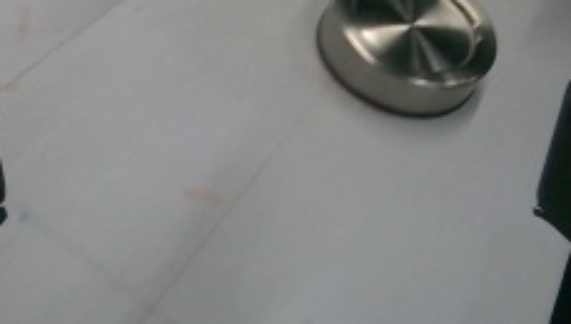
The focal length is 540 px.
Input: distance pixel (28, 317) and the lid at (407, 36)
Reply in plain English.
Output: That's roughly 17.0 cm.
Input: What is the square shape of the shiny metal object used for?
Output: It's round, not square.
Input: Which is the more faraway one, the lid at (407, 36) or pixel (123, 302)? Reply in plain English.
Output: Farther: the lid at (407, 36)
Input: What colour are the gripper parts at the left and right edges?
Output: Black
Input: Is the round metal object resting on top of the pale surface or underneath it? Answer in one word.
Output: On
